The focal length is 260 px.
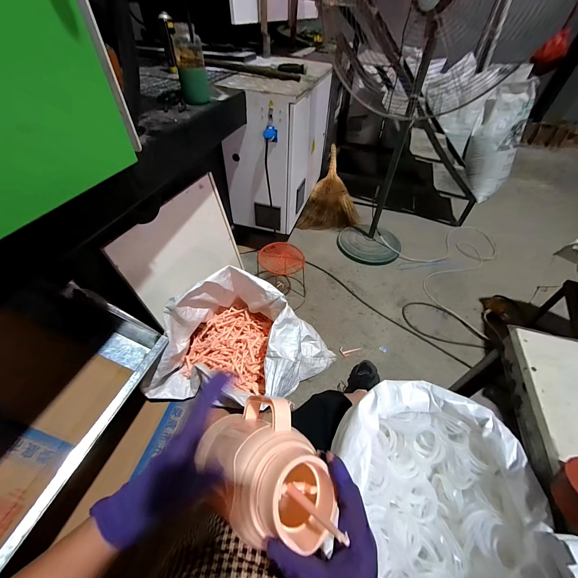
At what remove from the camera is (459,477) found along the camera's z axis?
1.604 ft

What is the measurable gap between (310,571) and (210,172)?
1188 mm

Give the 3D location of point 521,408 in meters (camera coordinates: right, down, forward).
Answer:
(0.449, 0.231, 0.509)

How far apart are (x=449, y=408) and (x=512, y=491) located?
0.466 ft

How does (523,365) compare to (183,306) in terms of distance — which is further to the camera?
(183,306)

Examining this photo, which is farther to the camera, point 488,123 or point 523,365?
point 488,123

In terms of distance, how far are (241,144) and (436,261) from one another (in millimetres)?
1259

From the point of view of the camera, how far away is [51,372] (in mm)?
798

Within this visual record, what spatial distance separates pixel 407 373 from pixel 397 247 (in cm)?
81.8

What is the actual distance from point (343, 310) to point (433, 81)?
6.186 feet

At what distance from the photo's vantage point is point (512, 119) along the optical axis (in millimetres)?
1761

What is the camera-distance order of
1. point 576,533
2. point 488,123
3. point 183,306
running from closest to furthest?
point 576,533 → point 183,306 → point 488,123

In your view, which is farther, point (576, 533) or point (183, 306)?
point (183, 306)

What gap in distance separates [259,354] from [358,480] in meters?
0.510

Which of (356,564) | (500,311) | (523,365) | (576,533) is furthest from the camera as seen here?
(500,311)

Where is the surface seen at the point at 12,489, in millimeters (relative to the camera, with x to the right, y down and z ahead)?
(-639, 465, 608)

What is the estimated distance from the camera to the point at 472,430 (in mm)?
515

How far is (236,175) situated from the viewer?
1.285 m

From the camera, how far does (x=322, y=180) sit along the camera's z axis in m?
1.819

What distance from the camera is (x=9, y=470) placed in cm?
61.8

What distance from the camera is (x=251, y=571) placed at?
0.355 meters

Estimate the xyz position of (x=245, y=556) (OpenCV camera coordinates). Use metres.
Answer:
(-0.063, 0.386, 0.379)

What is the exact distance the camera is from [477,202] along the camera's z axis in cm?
200.3
